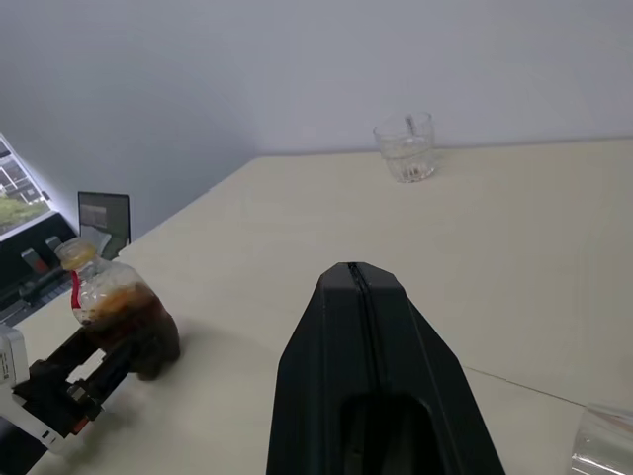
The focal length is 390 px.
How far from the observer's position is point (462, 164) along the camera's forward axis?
0.55 m

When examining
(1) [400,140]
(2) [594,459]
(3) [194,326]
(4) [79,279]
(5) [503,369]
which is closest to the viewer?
(2) [594,459]

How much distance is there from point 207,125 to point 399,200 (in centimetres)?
55.6

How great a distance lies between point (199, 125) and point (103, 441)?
725mm

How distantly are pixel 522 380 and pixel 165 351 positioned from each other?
1.037ft

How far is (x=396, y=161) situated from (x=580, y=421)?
38.0 centimetres

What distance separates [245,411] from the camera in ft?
1.05

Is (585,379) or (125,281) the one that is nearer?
(585,379)

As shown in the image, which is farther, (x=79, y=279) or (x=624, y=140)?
(x=624, y=140)

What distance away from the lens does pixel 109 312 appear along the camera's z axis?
349mm

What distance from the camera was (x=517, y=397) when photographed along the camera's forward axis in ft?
0.84

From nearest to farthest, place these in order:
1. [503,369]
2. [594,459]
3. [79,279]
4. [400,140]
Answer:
[594,459] → [503,369] → [79,279] → [400,140]

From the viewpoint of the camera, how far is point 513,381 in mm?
266

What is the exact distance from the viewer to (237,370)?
360 millimetres

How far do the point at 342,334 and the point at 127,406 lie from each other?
1.239 feet

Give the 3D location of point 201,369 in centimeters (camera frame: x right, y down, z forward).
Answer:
(-10.5, 12.9, 37.7)

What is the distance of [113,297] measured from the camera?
0.35 m

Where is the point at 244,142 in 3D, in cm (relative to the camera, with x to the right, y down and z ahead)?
(-14.5, -20.9, 86.9)

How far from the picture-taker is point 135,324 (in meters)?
0.37

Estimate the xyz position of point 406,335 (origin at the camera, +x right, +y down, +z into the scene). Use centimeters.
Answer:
(1.7, 1.7, 6.7)

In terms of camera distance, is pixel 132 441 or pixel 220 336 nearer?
pixel 132 441

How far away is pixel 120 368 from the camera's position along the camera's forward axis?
1.141 ft

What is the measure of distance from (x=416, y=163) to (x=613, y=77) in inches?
9.23
